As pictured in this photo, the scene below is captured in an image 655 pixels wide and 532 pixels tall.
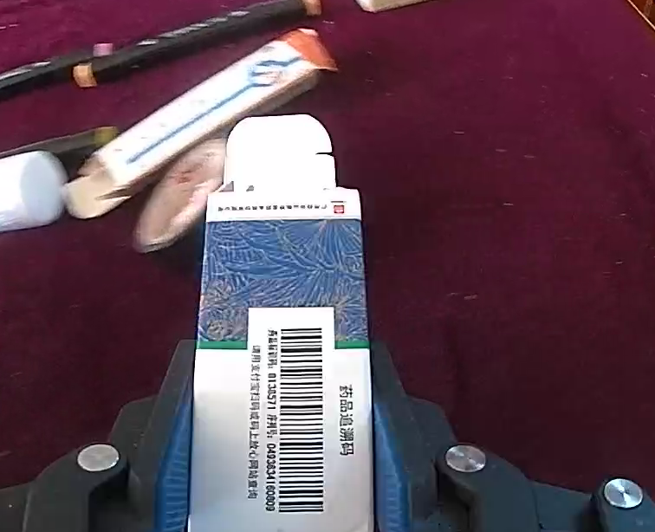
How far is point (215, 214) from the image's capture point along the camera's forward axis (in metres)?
0.115

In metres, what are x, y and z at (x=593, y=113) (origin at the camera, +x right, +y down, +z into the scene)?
(0.139, -0.076, 0.245)

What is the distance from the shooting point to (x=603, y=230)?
21.4 cm

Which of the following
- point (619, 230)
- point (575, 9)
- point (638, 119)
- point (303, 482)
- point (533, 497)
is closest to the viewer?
point (533, 497)

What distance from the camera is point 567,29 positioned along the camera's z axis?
277mm

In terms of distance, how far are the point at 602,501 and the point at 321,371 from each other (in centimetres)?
5.7

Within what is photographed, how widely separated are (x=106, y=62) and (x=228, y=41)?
0.074 m

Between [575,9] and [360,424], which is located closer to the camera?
[360,424]

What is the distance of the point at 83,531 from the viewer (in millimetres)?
60

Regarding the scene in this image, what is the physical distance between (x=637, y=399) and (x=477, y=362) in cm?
6.7

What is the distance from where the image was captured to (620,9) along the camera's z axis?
0.285 metres

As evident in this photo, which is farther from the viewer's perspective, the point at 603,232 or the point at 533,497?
the point at 603,232

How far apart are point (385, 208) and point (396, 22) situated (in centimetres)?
13.5

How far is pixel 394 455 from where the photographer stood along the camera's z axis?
8.3 cm

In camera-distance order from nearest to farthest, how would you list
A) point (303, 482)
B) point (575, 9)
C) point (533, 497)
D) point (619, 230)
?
point (533, 497) < point (303, 482) < point (619, 230) < point (575, 9)

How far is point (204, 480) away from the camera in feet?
0.310

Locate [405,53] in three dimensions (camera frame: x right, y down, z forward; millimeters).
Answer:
(45, -116, 277)

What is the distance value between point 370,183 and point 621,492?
0.183m

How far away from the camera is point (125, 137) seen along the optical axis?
0.239m

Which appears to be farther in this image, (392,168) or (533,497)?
(392,168)

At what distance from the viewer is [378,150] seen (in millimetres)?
245

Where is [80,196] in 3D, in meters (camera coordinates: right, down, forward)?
(-0.119, -0.033, 0.238)

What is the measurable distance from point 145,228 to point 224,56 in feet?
0.428
